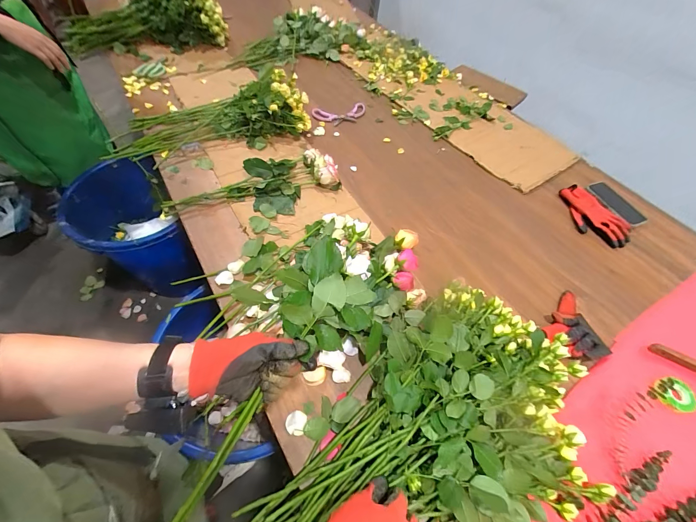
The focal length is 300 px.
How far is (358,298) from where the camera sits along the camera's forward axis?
44.1cm

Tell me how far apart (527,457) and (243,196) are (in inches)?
33.80

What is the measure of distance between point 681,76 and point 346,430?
80.33 inches

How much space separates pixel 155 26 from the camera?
1.39 metres

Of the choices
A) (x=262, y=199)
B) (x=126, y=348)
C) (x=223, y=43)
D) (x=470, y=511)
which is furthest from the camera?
(x=223, y=43)

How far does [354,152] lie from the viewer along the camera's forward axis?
3.342 feet

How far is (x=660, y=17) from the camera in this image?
46.07 inches

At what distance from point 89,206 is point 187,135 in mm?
688

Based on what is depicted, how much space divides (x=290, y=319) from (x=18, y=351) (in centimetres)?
29.0

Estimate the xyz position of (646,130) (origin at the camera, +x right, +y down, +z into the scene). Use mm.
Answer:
(1592, -696, 1609)

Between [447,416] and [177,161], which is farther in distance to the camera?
[177,161]

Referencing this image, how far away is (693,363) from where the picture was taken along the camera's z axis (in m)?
0.62

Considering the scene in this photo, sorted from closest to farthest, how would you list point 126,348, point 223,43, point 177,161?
point 126,348
point 177,161
point 223,43

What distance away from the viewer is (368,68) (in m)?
1.38

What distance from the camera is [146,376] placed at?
0.35m

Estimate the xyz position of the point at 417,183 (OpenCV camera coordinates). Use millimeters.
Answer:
(210, -233, 911)

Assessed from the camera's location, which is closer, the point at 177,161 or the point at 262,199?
the point at 262,199

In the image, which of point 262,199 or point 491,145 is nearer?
point 262,199

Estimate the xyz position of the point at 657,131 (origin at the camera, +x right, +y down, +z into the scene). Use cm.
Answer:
(162.4, -67.9, 158.2)

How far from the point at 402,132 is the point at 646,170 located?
1670 mm

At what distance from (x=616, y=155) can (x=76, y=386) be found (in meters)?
2.49

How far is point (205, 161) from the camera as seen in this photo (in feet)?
3.14

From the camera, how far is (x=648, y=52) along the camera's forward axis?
1305 mm
